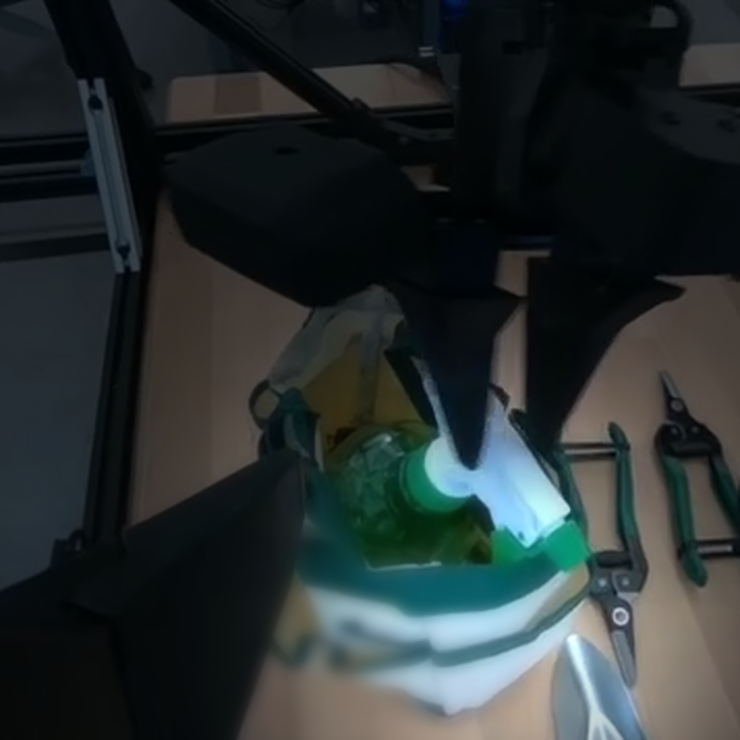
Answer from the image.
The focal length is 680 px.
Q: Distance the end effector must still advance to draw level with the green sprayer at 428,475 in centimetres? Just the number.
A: 15.4
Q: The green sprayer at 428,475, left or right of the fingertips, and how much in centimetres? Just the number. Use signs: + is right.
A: -2.7
